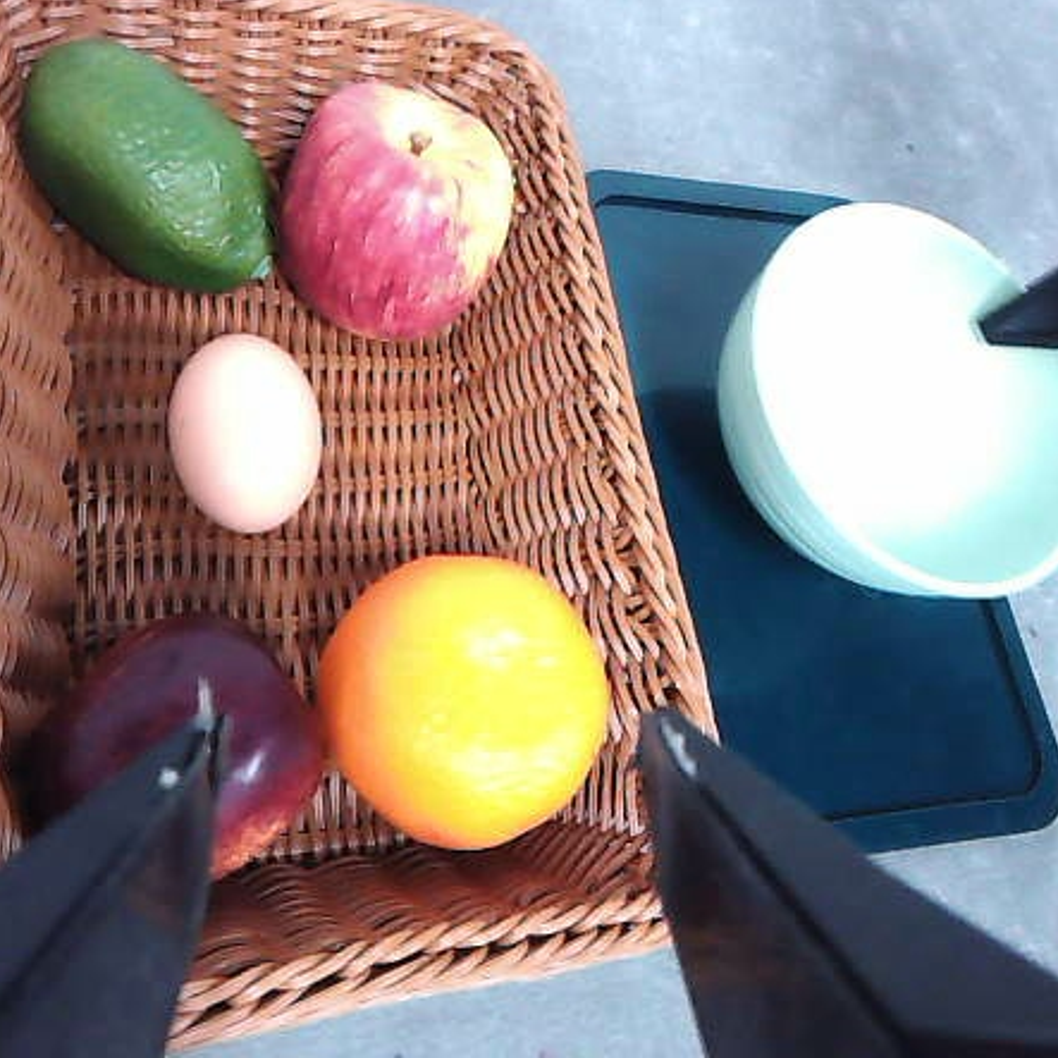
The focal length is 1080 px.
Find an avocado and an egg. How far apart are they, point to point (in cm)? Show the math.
Avocado: at (134, 156), depth ~ 30.8 cm
Egg: at (247, 426), depth ~ 30.1 cm
Offset across the image ~ 8.3 cm
Depth offset = 30.8 - 30.1 = 0.7 cm
Distance = sqrt(offset across the image**2 + depth offset**2) = sqrt(8.3**2 + 0.7**2) = 8.3 cm
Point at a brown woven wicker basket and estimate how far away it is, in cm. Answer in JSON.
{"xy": [490, 438], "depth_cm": 36.2}
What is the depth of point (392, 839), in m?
0.310
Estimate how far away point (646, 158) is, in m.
0.470
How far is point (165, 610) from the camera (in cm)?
31.8
